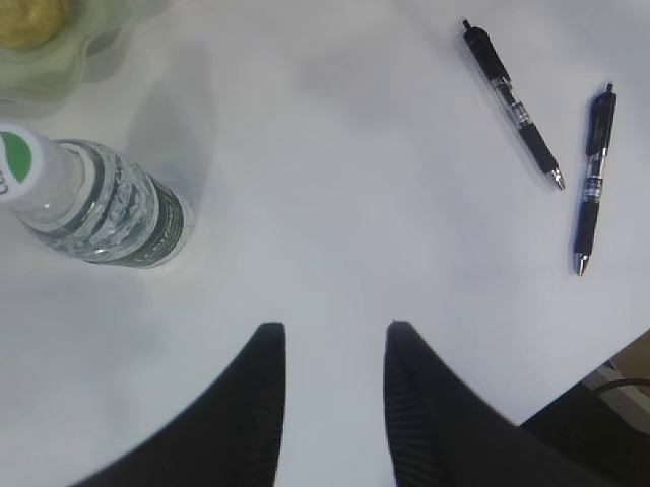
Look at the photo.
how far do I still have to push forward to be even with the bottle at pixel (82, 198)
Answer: roughly 0.117 m
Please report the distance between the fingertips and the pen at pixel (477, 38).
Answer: roughly 0.335 m
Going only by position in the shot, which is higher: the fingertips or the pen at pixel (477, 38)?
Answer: the pen at pixel (477, 38)
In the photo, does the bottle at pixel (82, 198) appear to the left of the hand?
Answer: yes
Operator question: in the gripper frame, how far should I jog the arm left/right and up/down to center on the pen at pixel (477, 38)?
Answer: 0.111 m to the right, 0.069 m up
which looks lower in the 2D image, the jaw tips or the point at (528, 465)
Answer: the point at (528, 465)
